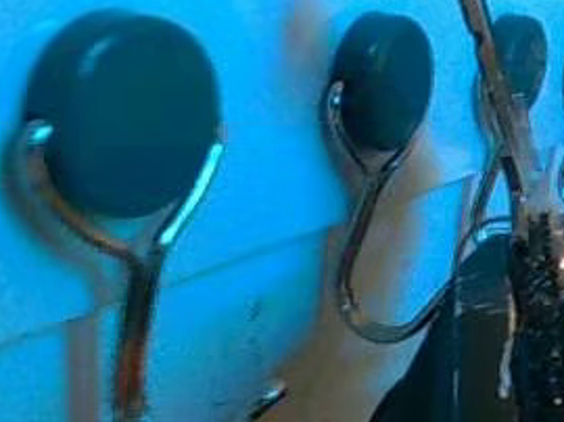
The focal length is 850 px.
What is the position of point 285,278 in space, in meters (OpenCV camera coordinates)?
(0.001, 0.008, 0.104)

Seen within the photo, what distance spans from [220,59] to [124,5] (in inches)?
0.50

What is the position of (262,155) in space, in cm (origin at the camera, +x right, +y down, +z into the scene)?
(-0.2, -0.6, 9.6)

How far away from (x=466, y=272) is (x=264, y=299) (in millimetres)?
26

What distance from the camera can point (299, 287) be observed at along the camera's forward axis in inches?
4.21

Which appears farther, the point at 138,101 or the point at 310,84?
the point at 310,84

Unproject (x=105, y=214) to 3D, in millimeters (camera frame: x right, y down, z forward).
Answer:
(-15, 0, 76)

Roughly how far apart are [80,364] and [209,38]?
0.033 meters

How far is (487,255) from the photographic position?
89 millimetres

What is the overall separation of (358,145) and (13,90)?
0.045 meters

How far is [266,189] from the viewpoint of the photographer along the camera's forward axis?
0.320ft

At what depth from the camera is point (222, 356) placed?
0.099 metres

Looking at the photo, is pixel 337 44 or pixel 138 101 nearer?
pixel 138 101

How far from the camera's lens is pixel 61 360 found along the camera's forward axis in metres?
0.083

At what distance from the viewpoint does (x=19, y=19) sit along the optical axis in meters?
0.073

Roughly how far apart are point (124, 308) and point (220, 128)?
1.9 centimetres

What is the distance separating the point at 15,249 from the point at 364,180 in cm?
4.8

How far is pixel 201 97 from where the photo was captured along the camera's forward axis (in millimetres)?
81

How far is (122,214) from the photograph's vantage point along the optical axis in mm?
77

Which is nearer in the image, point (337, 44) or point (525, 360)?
point (525, 360)

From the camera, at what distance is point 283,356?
10.8 centimetres
